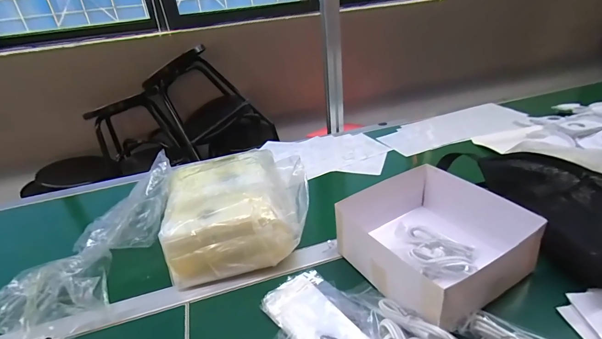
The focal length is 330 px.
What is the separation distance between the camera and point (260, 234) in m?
0.47

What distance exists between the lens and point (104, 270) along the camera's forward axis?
0.50 meters

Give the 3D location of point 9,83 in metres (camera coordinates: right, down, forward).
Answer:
(-1.631, -0.479, 1.850)

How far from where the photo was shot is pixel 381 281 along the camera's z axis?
0.45 meters

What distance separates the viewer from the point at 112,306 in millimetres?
485

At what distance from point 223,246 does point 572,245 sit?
491 millimetres

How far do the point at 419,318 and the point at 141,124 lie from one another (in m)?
1.72

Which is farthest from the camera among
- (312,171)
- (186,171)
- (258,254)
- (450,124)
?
(450,124)

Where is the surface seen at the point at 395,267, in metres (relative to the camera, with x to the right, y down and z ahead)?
(0.118, 0.122, 0.412)

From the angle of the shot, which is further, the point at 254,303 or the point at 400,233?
the point at 400,233

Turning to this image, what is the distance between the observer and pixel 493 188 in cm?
59.1

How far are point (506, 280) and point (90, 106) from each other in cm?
246.2

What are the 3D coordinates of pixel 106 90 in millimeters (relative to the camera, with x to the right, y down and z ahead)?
(-1287, -521, 2190)

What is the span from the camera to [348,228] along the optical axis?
1.582ft

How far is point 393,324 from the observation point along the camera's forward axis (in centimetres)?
38.7

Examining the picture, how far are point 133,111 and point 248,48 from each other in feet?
2.25

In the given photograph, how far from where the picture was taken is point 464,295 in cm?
40.4

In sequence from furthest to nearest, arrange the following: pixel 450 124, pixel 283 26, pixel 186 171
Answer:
1. pixel 283 26
2. pixel 450 124
3. pixel 186 171

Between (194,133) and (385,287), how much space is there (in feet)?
4.50

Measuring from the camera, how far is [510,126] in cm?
92.3

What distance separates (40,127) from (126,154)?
0.91 meters

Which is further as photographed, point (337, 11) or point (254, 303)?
point (337, 11)

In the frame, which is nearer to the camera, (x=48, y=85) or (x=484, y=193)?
(x=484, y=193)
